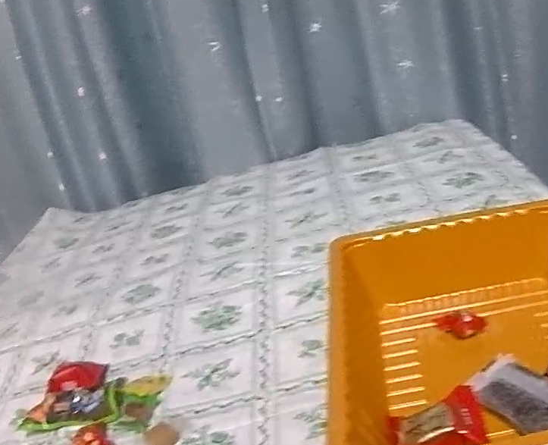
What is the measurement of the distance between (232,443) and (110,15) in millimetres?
805

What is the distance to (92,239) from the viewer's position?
87.8 cm

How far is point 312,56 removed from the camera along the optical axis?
963 millimetres

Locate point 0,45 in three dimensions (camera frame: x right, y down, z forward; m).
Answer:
(-0.494, -0.334, 0.905)

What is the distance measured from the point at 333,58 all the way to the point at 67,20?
18.49 inches

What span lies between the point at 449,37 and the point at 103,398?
776mm

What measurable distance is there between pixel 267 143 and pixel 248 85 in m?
0.108

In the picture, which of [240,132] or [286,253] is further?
[240,132]

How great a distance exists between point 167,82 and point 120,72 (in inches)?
3.47

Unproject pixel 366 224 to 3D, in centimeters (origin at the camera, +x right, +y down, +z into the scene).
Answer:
(10.5, 0.2, 64.3)

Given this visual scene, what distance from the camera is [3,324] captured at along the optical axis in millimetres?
695

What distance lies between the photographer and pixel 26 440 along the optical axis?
465mm

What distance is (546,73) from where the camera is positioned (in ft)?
3.165

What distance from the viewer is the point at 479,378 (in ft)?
1.148

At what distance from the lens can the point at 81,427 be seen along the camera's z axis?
0.462 metres

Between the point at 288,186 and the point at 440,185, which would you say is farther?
the point at 288,186

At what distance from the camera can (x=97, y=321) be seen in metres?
0.621

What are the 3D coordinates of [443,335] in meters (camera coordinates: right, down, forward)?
(0.135, 0.089, 0.434)

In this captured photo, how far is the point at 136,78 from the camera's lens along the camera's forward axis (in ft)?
3.258

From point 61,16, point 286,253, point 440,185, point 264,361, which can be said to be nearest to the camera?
point 264,361

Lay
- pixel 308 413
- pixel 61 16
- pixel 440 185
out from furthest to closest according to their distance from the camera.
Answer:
pixel 61 16
pixel 440 185
pixel 308 413

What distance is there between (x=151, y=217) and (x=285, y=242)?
12.28 inches

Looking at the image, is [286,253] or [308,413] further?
[286,253]
